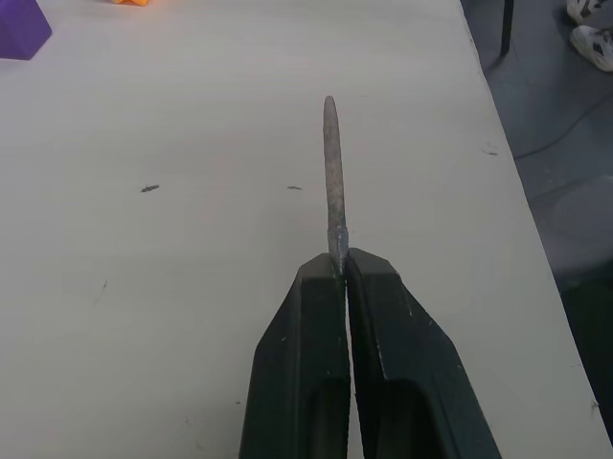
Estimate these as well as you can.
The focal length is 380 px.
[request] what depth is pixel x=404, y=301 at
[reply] 7.1 centimetres
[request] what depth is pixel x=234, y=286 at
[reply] 13.8 centimetres
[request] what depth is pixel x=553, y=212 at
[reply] 33.0 centimetres
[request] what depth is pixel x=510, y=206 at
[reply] 16.5 centimetres
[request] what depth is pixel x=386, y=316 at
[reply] 6.7 centimetres
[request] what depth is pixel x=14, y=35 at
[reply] 20.6 centimetres
